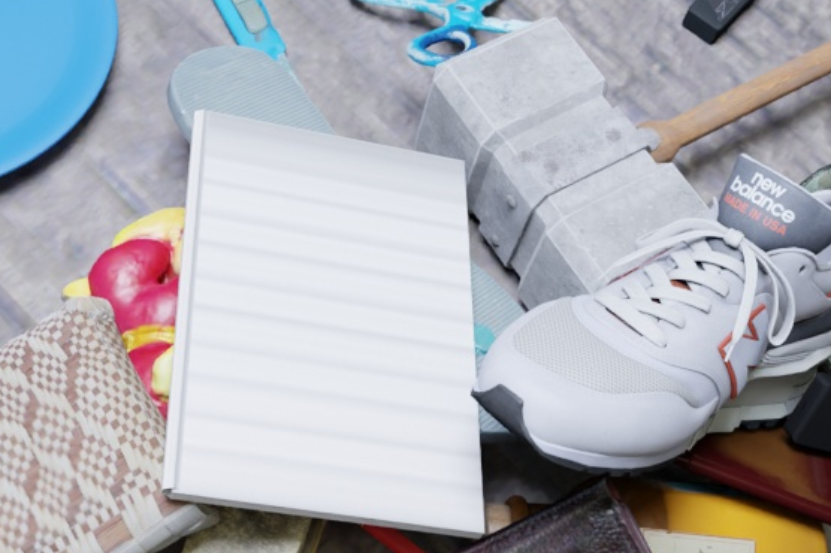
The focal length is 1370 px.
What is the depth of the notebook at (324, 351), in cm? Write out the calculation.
Edge pixels: (321, 132), (321, 518)
Real size parallel to the image plane ≈ 18.1 cm
Size in the image = 518 − 132 = 386 px
Distance from the camera = focal length × real size ÷ size in the image = 1370 × 18.1 ÷ 386 = 64.2 cm
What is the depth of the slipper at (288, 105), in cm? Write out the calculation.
Edge pixels: (168, 86), (507, 431)
Real size parallel to the image plane ≈ 24.7 cm
Size in the image = √((507 − 168)² + (431 − 86)²) = 484 px
Distance from the camera = focal length × real size ÷ size in the image = 1370 × 24.7 ÷ 484 = 69.9 cm
